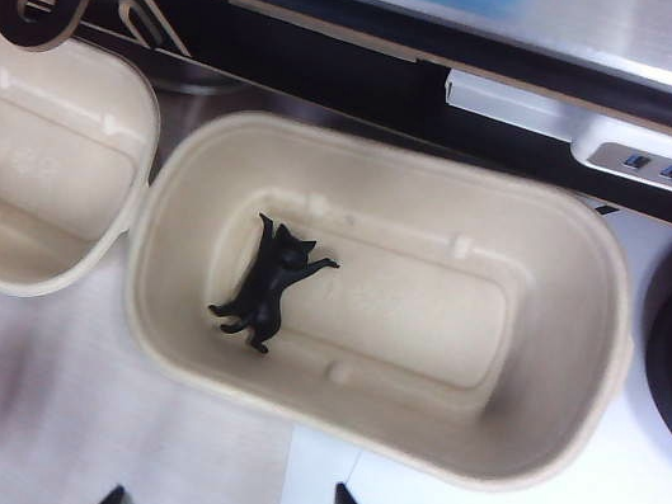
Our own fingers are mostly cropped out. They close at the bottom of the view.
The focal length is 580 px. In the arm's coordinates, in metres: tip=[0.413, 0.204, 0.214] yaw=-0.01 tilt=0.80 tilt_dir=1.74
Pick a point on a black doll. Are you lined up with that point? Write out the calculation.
Black doll: pixel (266, 286)
Where the gripper would land, going straight down: (326, 443)
Gap right in the picture ≈ -0.031 m
Gap up in the picture ≈ 0.066 m
Picture right, in the arm's axes = (cos(yaw), sin(yaw)) = (cos(-0.01), sin(-0.01)) = (1.000, -0.010)
Picture up, in the arm's axes = (-sin(yaw), cos(yaw)) = (0.010, 1.000)
Move = gap right * picture right + gap up * picture up = -0.031 * (1.000, -0.010) + 0.066 * (0.010, 1.000) = (-0.030, 0.066) m
Target = tip + move = (0.413, 0.204) + (-0.030, 0.066) = (0.383, 0.270) m
Length of the move = sqrt((-0.030)^2 + 0.066^2) = 0.072 m
Lined up (within 0.02 m)? 0.072 >= 0.02, so no
